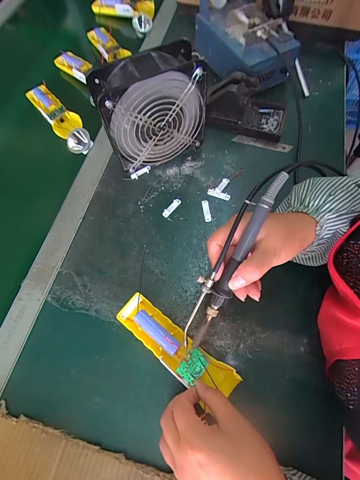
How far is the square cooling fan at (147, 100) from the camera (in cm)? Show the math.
Edge pixels: (95, 106), (206, 63)
True size ~ 17.8 cm
Apparent size = sqrt((206 - 95)**2 + (106 - 63)**2) = 119 px
Focal length ~ 250 px
Depth = focal length * true size / apparent size = 250 * 17.8 / 119 = 37.4 cm
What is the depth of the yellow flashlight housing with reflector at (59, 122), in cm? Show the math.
Edge pixels: (33, 87), (88, 151)
True size ~ 16.0 cm
Apparent size = sqrt((88 - 33)**2 + (151 - 87)**2) = 84 px
Depth = focal length * true size / apparent size = 250 * 16.0 / 84 = 47.6 cm
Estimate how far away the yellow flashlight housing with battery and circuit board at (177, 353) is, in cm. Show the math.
Edge pixels: (122, 307), (230, 394)
True size ~ 16.4 cm
Apparent size = sqrt((230 - 122)**2 + (394 - 307)**2) = 139 px
Depth = focal length * true size / apparent size = 250 * 16.4 / 139 = 29.5 cm
